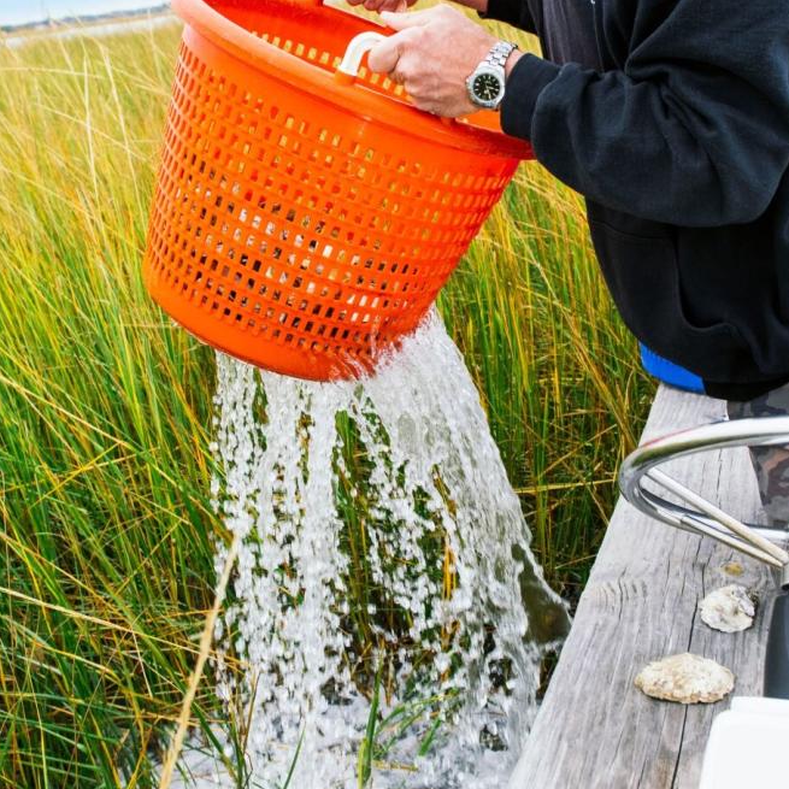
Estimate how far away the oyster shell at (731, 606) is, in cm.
190.1
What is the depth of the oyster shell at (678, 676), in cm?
170.1
